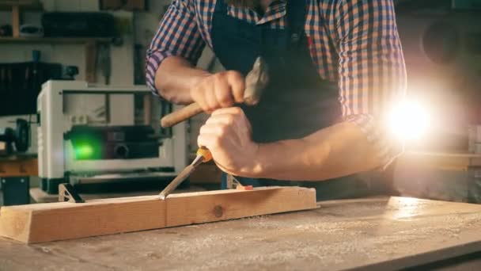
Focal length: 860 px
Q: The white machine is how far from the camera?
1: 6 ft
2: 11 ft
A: 2: 11 ft
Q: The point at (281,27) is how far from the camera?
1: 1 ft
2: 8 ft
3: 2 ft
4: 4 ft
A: 2: 8 ft
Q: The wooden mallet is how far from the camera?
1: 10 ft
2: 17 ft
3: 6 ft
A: 3: 6 ft
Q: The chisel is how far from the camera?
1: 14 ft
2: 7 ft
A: 2: 7 ft
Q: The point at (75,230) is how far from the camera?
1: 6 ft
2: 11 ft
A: 1: 6 ft
